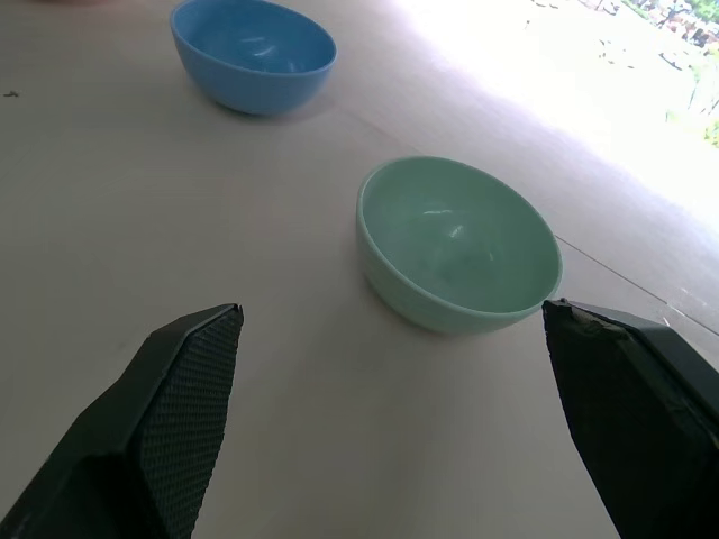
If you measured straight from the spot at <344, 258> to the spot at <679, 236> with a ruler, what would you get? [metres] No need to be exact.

0.37 metres

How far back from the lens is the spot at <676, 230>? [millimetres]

It's 453 millimetres away.

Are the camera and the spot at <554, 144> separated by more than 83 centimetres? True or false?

False

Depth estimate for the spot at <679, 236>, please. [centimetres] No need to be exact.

About 45 centimetres from the camera.

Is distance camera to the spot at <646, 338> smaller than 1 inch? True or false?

False

